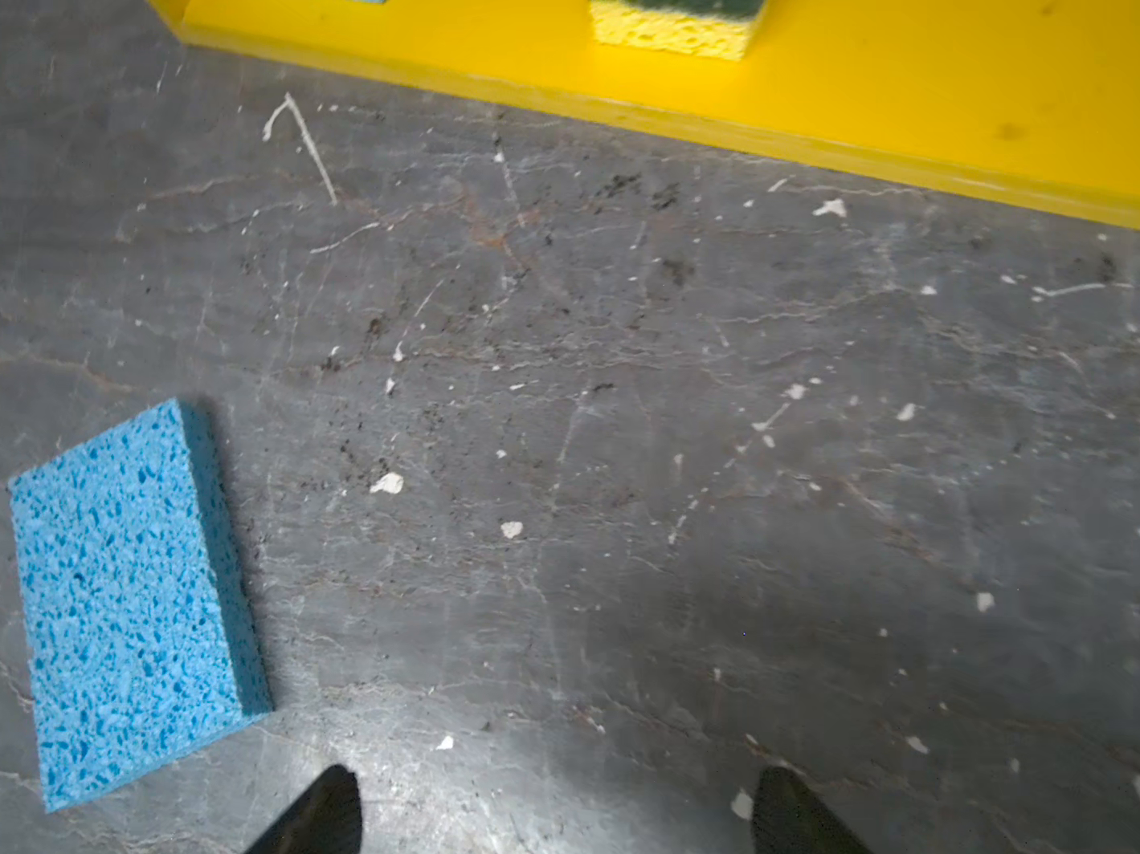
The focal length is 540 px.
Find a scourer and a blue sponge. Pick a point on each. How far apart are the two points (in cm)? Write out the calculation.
Scourer: at (697, 34), depth ≈ 20.9 cm
Blue sponge: at (145, 660), depth ≈ 19.2 cm
Gap across the image ≈ 29.9 cm
Depth gap = 20.9 - 19.2 = 1.7 cm
Straight-line distance = √(gap across the image² + depth gap²) = √(29.9² + 1.7²) = 29.9 cm
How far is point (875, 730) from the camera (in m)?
0.168
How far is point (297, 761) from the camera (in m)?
0.192
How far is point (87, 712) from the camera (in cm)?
19.1
